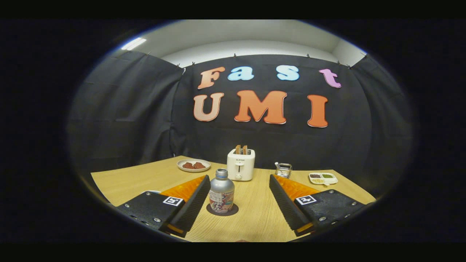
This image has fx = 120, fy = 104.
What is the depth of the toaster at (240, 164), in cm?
57.3
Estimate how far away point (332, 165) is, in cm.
66.1
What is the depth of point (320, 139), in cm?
69.2
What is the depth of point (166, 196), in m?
0.07
